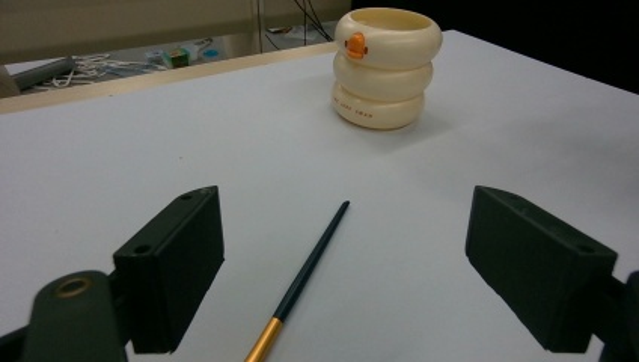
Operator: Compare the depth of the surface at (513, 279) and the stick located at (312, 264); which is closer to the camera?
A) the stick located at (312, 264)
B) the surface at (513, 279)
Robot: B)
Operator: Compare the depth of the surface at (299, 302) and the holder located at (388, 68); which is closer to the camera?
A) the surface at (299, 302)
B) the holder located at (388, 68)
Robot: A)
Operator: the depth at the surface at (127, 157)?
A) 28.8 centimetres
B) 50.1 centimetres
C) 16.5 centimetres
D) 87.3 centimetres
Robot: A)
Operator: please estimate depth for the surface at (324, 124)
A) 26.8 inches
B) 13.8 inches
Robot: B)
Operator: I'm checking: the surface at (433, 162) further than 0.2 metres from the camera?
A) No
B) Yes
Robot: B)
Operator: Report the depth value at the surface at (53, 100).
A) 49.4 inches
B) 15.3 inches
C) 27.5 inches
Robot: B)
